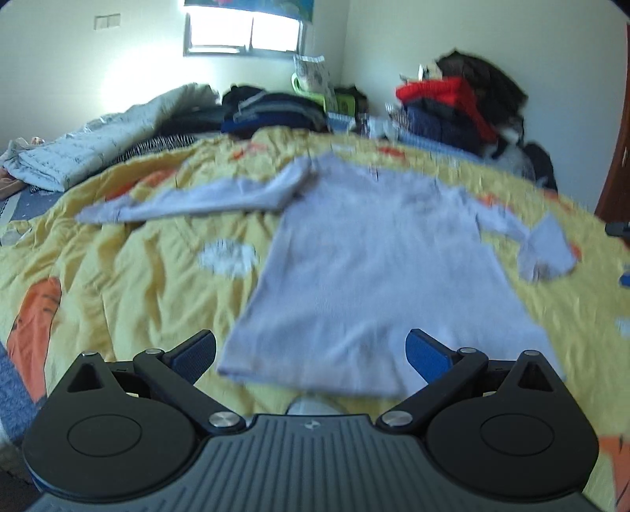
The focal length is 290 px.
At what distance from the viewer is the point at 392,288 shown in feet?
0.91

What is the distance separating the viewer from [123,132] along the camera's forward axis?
0.70 m

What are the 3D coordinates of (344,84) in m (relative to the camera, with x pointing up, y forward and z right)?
(1.754, 2.533, 0.325)

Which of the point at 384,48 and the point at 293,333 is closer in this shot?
the point at 293,333

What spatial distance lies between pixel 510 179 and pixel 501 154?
3.460ft

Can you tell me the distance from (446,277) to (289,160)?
373 mm

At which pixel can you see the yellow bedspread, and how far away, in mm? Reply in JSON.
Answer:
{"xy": [129, 283], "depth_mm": 240}

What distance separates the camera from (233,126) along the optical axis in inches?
31.10

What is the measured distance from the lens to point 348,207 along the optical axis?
0.41 m

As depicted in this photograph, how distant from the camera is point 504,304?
0.891ft

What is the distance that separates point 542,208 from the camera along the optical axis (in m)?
0.57

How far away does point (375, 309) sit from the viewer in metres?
0.25

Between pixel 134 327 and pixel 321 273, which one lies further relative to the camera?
pixel 321 273

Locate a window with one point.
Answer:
(240,35)

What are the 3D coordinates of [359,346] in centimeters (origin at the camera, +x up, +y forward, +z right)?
(-6.4, 21.6, 3.7)

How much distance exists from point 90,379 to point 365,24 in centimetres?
308.3

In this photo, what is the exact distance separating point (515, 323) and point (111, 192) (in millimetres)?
623

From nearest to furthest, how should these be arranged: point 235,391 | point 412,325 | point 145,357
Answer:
1. point 145,357
2. point 235,391
3. point 412,325

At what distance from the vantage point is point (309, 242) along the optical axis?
0.33m

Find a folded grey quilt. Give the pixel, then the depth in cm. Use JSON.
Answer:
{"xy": [98, 146], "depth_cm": 62.0}
